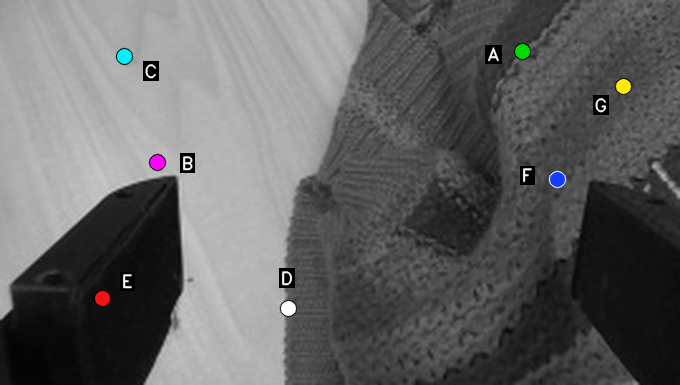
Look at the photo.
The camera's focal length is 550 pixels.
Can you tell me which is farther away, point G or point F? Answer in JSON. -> {"answer": "point G"}
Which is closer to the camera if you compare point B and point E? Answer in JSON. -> {"answer": "point E"}
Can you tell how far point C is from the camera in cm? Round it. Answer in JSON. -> {"answer_cm": 21}
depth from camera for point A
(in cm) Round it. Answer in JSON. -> {"answer_cm": 12}
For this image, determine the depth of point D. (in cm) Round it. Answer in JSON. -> {"answer_cm": 17}
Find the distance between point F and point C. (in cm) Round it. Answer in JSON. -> {"answer_cm": 17}
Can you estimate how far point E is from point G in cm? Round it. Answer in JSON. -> {"answer_cm": 13}
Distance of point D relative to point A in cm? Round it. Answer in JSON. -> {"answer_cm": 10}
